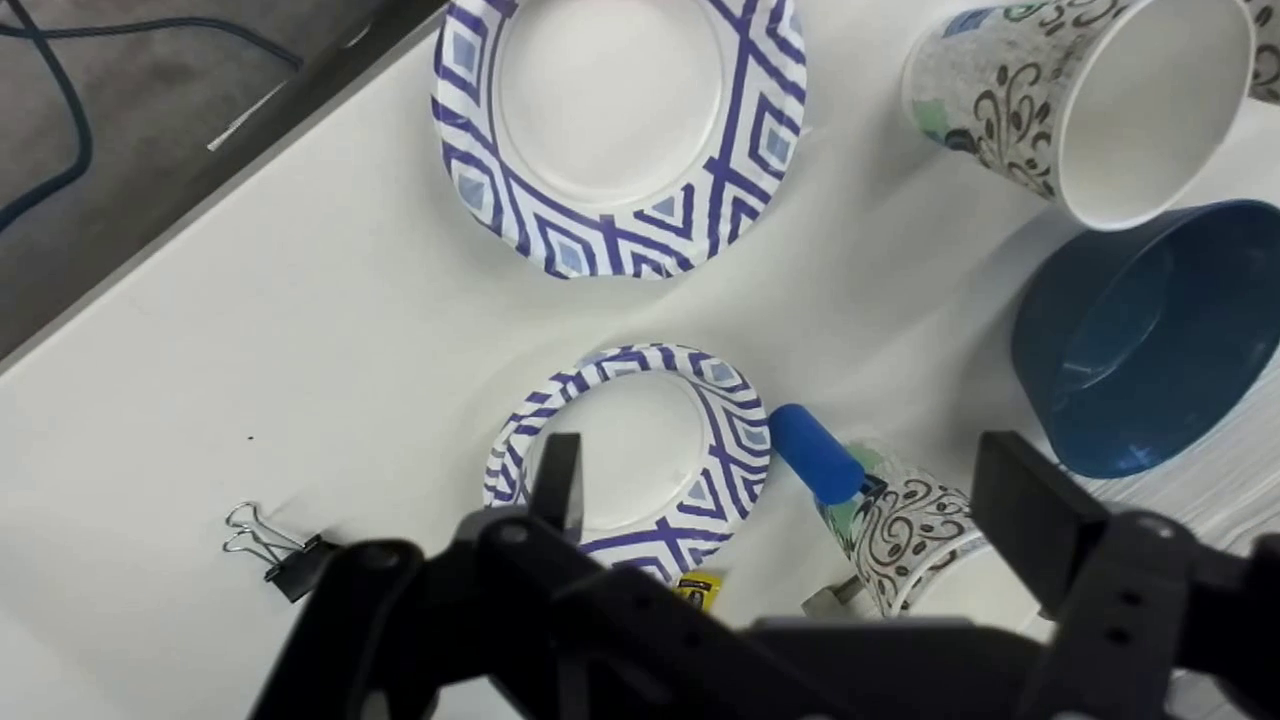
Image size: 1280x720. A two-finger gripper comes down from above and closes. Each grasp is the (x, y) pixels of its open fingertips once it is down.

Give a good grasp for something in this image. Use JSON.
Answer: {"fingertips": [[575, 460], [661, 319]]}

